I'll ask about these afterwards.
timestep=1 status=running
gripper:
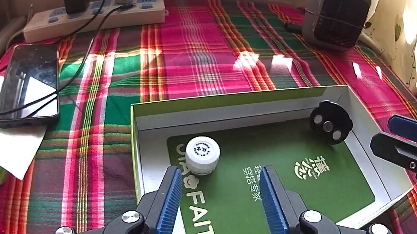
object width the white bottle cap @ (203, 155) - 0.027 meters.
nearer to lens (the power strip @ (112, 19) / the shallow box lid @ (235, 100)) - The shallow box lid.
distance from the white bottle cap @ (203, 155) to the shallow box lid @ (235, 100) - 0.062 meters.
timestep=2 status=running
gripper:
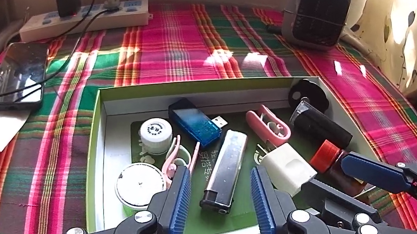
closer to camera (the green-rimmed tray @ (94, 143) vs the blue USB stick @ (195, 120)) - The green-rimmed tray.
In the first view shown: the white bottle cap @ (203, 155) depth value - 0.179 meters.
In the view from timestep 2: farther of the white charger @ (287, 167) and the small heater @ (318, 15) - The small heater.
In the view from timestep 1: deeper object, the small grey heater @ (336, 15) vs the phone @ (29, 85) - The small grey heater.
